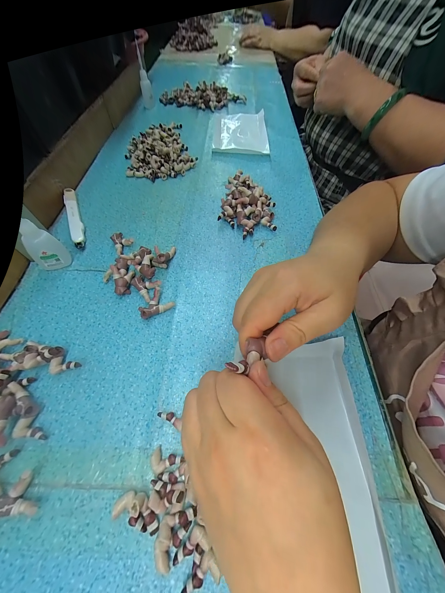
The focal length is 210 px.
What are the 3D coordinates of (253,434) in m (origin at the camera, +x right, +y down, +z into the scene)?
(0.014, 0.065, 0.097)

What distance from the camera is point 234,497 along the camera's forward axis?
9.2 centimetres

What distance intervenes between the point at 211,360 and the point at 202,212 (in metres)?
0.23

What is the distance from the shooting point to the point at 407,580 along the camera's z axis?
143 mm

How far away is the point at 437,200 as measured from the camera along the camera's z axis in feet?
0.68

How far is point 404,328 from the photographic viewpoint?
0.796ft

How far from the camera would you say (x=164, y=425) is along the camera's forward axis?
185 mm

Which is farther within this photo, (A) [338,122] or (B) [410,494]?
(A) [338,122]

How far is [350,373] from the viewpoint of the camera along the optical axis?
0.21 m

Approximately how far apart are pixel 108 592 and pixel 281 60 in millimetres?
1443

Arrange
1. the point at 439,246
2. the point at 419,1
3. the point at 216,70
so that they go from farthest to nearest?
the point at 216,70
the point at 419,1
the point at 439,246

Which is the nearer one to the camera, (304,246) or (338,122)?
(304,246)

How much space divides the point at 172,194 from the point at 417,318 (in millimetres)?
384

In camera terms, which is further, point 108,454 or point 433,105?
point 433,105

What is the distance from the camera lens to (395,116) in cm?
32.1

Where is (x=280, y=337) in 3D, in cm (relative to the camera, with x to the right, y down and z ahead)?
(3.9, 2.8, 13.9)

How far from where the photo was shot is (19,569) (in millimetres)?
141

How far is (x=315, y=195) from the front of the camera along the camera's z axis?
0.36m

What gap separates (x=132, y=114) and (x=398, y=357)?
73.8 cm

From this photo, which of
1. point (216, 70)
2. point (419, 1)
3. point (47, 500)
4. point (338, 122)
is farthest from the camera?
point (216, 70)

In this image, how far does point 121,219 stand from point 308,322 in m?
0.31

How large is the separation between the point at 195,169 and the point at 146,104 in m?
0.33

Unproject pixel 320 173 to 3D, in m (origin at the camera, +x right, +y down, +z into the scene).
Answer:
(0.239, -0.299, 0.500)
